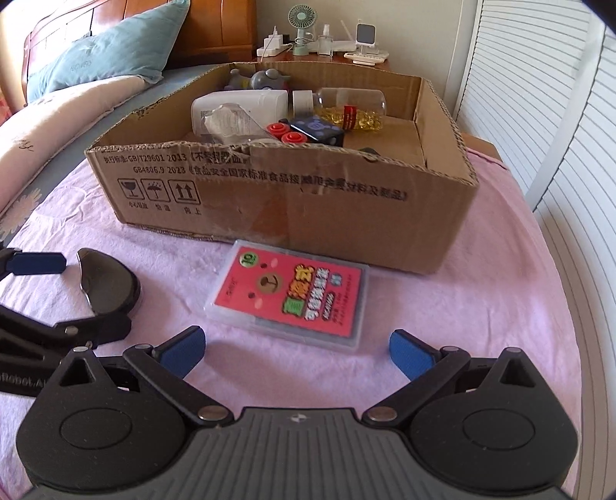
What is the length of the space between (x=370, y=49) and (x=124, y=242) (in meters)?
1.029

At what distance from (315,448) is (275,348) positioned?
10.6cm

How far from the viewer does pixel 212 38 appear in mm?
807

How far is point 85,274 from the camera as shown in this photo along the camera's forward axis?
0.550 feet

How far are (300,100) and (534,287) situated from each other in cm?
26.5

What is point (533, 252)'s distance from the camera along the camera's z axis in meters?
0.185

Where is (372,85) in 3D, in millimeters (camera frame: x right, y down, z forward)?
(91, -216, 290)

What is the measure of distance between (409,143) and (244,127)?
0.554ft

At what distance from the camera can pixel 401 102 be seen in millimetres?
296

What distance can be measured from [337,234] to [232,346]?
3.41 inches

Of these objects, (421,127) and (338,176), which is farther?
(421,127)

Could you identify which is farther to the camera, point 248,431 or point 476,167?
point 476,167

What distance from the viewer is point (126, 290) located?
16.1 centimetres

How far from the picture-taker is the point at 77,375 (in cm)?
6.6

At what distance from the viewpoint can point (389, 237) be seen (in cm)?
15.4

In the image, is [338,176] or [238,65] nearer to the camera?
[338,176]

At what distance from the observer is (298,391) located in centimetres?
13.6

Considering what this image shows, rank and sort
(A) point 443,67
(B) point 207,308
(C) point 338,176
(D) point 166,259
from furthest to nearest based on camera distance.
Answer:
(A) point 443,67 → (D) point 166,259 → (B) point 207,308 → (C) point 338,176

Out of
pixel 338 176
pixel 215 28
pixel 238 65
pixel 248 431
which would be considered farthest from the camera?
pixel 215 28

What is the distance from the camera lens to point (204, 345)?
0.133m

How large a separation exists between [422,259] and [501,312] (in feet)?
0.243

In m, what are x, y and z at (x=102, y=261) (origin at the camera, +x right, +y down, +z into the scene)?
(-0.144, -0.002, 0.176)

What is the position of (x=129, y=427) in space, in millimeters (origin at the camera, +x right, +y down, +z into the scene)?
(-36, 35, 46)
